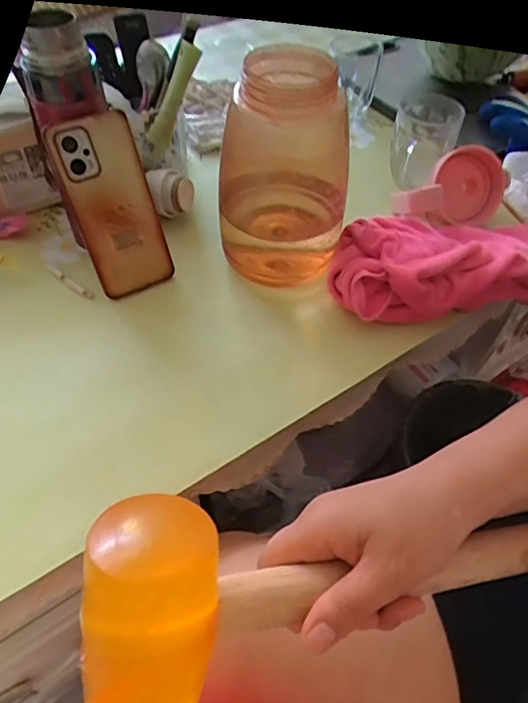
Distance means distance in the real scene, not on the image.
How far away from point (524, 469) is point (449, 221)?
365 millimetres

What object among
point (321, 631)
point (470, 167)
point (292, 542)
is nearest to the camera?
point (321, 631)

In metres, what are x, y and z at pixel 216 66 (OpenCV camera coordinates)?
(-0.078, -0.468, 0.824)

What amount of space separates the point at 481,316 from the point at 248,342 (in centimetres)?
25.0

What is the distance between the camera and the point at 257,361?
49.4cm

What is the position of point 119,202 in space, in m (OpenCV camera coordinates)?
(-0.138, -0.143, 0.482)

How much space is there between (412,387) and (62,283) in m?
0.576

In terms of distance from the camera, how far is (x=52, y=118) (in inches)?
17.70

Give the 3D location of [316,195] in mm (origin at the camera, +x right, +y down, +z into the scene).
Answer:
(56, -167, 538)

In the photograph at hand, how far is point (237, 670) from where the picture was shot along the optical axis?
1.064 ft

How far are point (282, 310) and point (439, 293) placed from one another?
15.5 centimetres

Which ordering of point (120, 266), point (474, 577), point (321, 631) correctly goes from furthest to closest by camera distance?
point (120, 266) → point (474, 577) → point (321, 631)

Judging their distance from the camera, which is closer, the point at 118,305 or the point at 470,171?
the point at 118,305

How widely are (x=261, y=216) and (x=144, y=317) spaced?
0.523 ft

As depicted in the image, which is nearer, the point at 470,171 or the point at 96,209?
the point at 96,209

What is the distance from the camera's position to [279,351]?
0.498 m

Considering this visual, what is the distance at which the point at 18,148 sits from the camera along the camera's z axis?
0.545 m

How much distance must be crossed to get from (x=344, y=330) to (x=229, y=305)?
12.0cm

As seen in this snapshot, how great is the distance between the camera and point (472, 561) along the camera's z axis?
0.997ft

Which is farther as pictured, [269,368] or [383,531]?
[269,368]

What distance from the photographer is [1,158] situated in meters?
0.544

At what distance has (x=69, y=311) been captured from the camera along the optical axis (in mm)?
499

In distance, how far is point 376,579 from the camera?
0.253m
